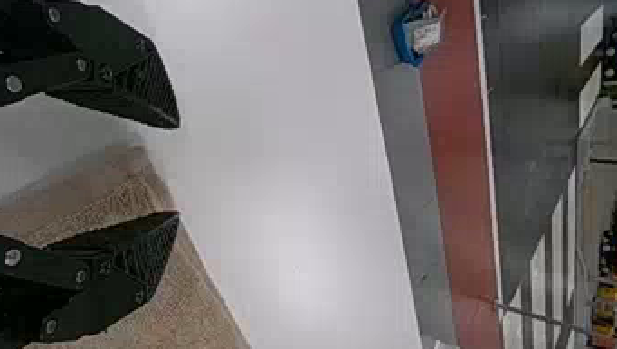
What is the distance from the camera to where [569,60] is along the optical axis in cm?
475.6

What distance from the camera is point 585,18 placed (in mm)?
5318

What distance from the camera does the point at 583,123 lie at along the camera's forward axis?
5.842 metres

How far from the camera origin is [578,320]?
21.015 ft

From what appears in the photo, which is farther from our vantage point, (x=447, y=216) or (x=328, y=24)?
(x=447, y=216)

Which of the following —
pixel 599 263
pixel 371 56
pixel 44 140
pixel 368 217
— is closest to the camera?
pixel 44 140

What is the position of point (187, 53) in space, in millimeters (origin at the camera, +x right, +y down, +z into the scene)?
(-70, -71, 228)

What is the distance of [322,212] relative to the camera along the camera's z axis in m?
0.326

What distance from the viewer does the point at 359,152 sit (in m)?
0.350

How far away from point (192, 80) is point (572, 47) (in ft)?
19.633

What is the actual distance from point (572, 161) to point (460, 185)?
388.7 centimetres

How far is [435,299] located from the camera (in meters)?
2.436

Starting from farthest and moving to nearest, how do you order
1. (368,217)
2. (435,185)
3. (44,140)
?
(435,185) > (368,217) > (44,140)

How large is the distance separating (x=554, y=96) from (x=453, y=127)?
271.7cm

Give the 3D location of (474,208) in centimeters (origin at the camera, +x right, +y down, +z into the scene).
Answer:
(121.8, 25.2, 284.2)

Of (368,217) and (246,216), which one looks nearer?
(246,216)

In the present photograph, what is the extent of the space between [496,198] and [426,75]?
1.559m

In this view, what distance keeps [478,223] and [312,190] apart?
2.908 meters

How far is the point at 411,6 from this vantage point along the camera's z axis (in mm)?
1800

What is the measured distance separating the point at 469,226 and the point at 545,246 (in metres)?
2.449

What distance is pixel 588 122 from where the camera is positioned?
5.965m

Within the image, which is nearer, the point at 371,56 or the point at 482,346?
the point at 371,56

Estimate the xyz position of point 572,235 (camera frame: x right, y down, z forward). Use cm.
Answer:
(397.0, 92.6, 578.1)
